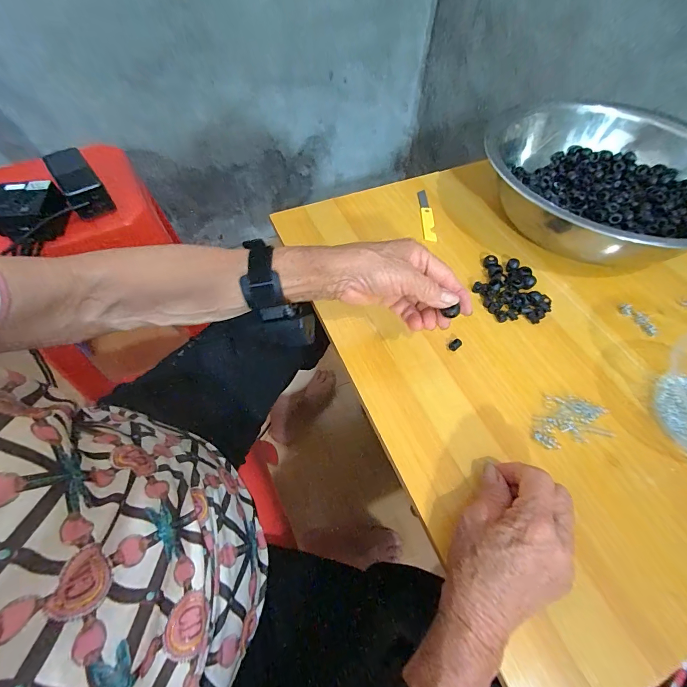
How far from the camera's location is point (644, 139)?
0.49 m

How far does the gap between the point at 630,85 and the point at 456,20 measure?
47.6 centimetres

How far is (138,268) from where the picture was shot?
11.63 inches

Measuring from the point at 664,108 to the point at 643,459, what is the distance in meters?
0.52

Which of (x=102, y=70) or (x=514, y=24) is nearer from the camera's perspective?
(x=514, y=24)

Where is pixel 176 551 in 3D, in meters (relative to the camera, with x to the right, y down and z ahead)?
(-0.120, 0.149, 0.243)

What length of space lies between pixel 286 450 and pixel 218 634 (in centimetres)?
55.7

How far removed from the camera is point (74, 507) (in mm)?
204

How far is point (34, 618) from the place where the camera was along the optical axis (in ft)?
0.54

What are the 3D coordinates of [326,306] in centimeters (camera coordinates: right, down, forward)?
(-2.0, -4.3, 40.4)

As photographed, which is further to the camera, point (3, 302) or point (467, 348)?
point (467, 348)

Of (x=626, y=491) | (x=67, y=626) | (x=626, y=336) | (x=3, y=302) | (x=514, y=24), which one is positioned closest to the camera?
(x=67, y=626)

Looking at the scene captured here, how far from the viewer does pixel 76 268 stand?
10.91 inches

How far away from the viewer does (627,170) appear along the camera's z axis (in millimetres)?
520

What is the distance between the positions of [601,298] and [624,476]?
219 mm

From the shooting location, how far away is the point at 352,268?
0.29 metres

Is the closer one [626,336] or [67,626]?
[67,626]

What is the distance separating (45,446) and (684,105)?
0.82 metres

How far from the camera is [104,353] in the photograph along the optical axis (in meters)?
0.87

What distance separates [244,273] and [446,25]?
3.095ft

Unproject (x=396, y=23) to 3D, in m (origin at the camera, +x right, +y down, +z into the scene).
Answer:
(0.127, -0.769, 0.818)

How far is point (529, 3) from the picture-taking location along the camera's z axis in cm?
64.3

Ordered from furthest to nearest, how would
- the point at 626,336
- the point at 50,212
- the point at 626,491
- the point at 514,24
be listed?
the point at 514,24 > the point at 50,212 > the point at 626,336 > the point at 626,491
